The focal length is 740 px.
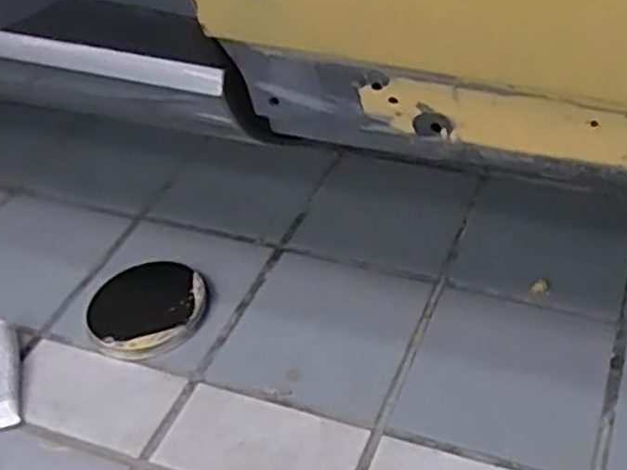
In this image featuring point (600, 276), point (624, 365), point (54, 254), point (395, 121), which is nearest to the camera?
point (395, 121)

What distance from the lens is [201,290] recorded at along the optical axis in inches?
35.42

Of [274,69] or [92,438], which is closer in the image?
[274,69]

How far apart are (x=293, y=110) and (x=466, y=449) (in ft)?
1.211

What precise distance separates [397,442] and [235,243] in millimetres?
360

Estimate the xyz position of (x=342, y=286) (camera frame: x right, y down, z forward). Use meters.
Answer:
(0.035, 0.062, 0.894)

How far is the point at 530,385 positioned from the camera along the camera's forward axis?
29.25 inches

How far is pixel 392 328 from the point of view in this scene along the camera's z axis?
32.38 inches

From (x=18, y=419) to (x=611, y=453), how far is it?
0.604 meters

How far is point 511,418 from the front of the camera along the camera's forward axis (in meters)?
0.718

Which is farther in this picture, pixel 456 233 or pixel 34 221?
pixel 34 221

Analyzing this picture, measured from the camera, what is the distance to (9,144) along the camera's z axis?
3.720 ft

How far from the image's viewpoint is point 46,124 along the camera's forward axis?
114.2cm

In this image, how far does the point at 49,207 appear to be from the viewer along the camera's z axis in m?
1.073

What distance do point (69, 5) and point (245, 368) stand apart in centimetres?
40.9

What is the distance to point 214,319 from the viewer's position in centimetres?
86.7

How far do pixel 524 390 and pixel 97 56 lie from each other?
508mm

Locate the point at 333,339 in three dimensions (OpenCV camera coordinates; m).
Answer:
(0.023, 0.117, 0.826)

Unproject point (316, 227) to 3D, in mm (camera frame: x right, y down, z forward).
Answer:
(4, -10, 970)

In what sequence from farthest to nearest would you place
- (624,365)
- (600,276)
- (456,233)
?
(456,233)
(600,276)
(624,365)

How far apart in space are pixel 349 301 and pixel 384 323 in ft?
0.195

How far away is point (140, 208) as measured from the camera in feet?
3.461

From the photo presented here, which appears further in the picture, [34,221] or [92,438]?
[34,221]
